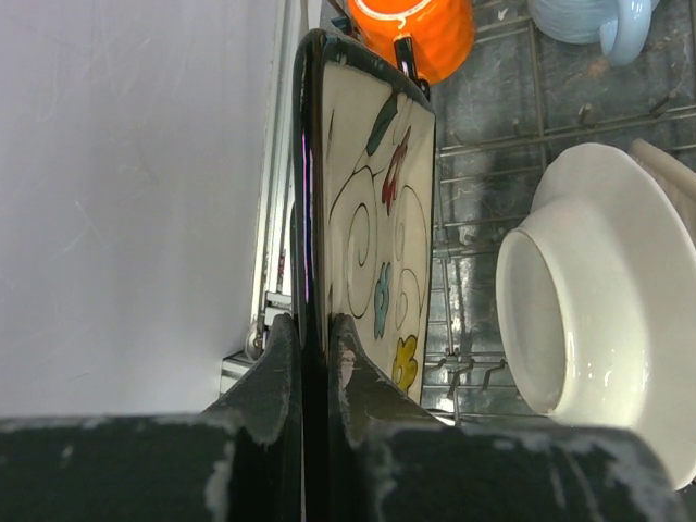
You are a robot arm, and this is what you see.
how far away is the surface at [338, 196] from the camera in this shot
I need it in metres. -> 0.133 metres
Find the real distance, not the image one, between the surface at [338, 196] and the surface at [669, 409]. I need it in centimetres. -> 19.1 centimetres
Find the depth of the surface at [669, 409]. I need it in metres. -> 0.219 metres
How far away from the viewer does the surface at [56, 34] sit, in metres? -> 0.315 metres
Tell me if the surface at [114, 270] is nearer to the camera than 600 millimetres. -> Yes
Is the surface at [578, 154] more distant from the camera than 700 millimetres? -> No
